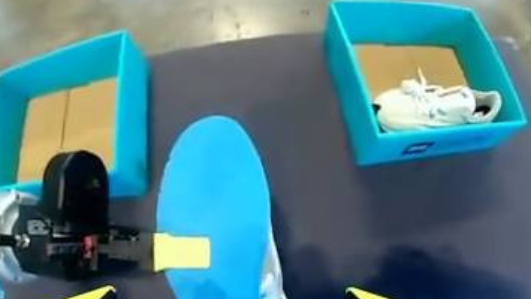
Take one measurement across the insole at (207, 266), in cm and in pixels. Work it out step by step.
Actual size: about 7.0 cm
Edge pixels: (167, 269), (264, 262)
Apparent size = sqrt((264 - 167)^2 + (269 - 262)^2) = 97 px
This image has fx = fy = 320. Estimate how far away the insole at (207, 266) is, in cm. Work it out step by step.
Distance = focal length * actual size / apparent size = 320 * 7.0 / 97 = 23.1 cm
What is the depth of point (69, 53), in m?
0.568
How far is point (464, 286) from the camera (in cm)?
47.8
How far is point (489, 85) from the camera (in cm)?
50.2
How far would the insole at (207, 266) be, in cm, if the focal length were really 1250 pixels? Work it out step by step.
Distance = focal length * actual size / apparent size = 1250 * 7.0 / 97 = 90.2 cm
